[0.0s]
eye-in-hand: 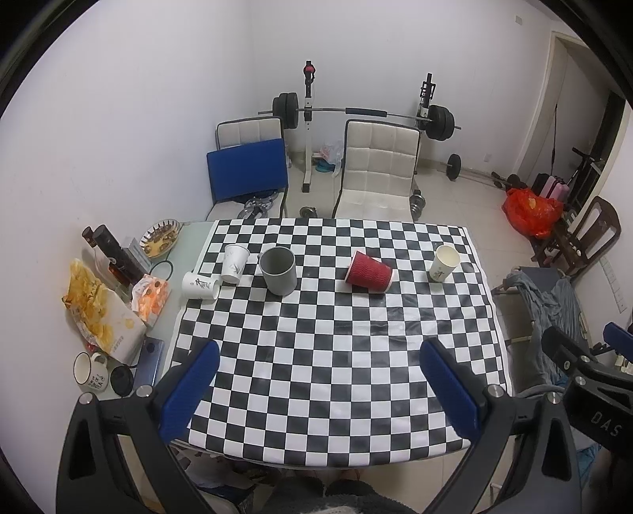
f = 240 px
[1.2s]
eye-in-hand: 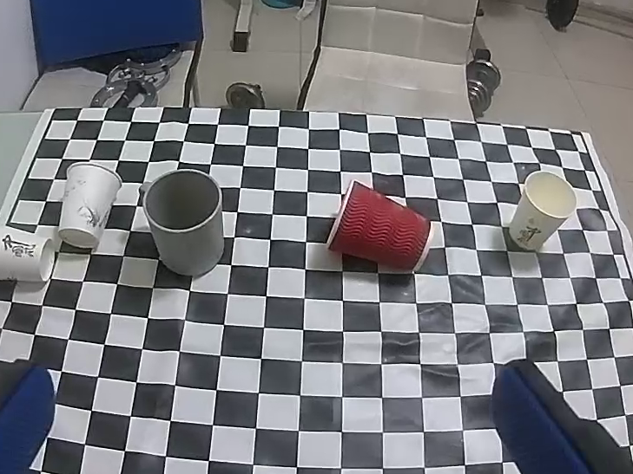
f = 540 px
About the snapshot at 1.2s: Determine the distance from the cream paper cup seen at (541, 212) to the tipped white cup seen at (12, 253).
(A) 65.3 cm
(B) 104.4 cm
A
